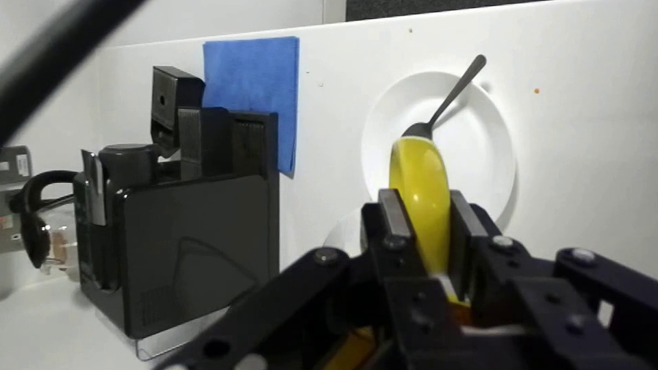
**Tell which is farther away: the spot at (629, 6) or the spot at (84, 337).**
spot at (84, 337)

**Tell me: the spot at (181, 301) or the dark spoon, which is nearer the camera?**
dark spoon

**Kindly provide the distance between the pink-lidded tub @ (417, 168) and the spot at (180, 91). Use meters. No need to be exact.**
not in frame

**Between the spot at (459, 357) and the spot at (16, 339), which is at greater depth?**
spot at (16, 339)

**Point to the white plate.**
(489, 139)

